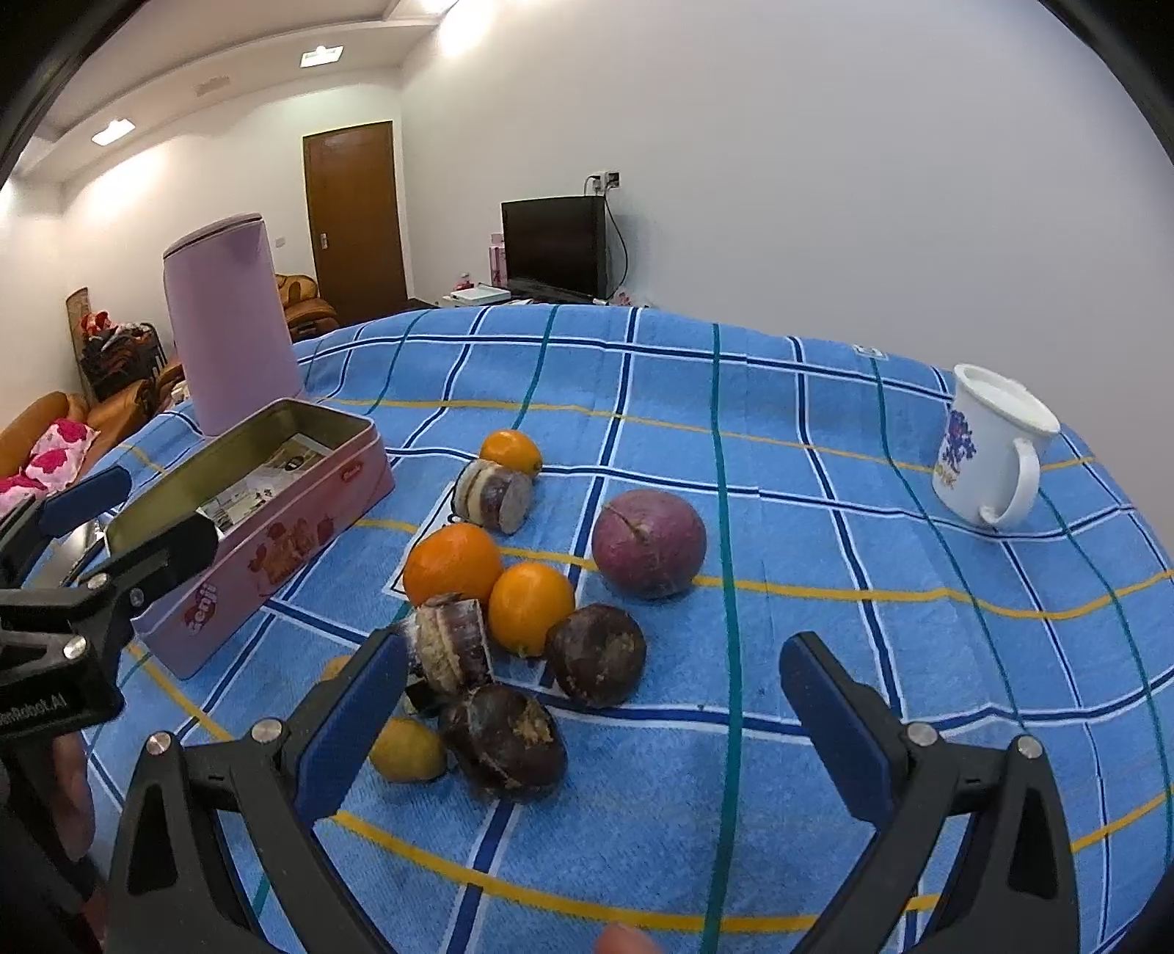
the round purple fruit at (650,544) how wide
[A] 1.4 in
[B] 4.2 in
[C] 2.9 in
[D] 2.0 in
Answer: D
The small yellow fruit at (408,749) and the round purple fruit at (650,544): which is further from the camera?
[A] the round purple fruit
[B] the small yellow fruit
Answer: A
